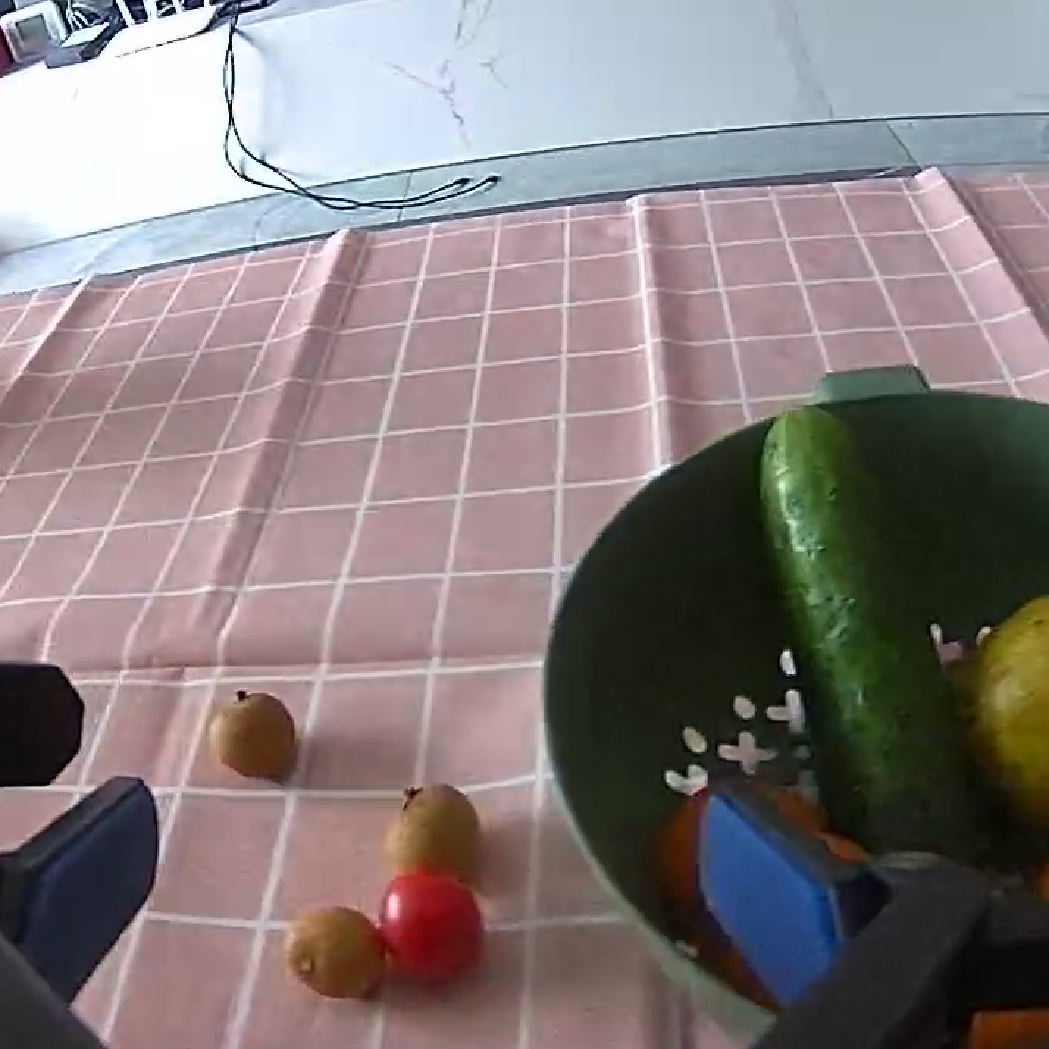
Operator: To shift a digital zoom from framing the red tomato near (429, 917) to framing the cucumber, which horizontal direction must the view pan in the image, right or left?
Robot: right
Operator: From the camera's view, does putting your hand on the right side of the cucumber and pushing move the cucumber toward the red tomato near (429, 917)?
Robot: yes
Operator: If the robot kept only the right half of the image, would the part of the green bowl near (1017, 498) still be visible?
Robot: yes
